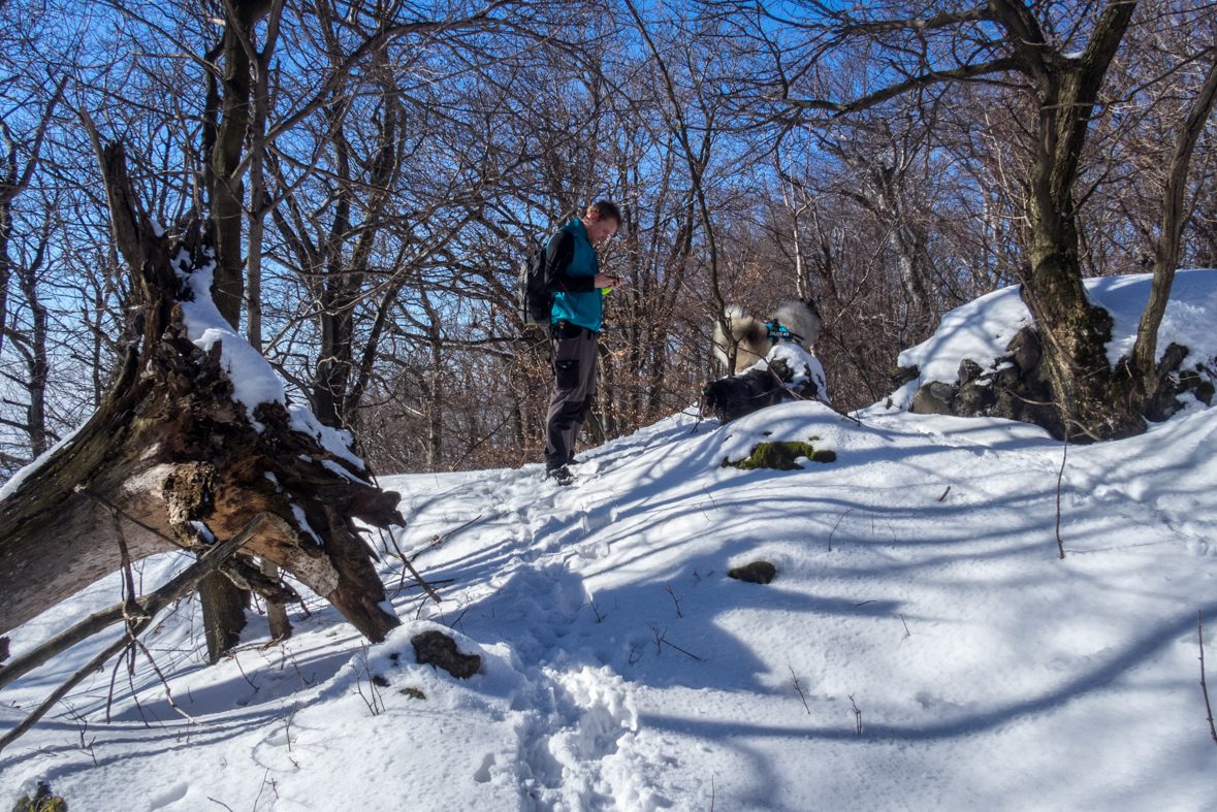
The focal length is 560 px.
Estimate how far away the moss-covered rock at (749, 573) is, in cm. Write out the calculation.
Opposite edges: (729, 570), (774, 576)
Physical size ≈ 20.4 cm
Size in pixels = √((774 - 729)² + (576 - 570)²) = 45 px
Depth = focal length × physical size / size in pixels = 560 × 20.4 / 45 = 253.9 cm
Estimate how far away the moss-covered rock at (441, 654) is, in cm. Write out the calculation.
Opposite edges: (411, 640), (479, 667)
Physical size ≈ 25.8 cm
Size in pixels = √((479 - 411)² + (667 - 640)²) = 73 px
Depth = focal length × physical size / size in pixels = 560 × 25.8 / 73 = 197.9 cm
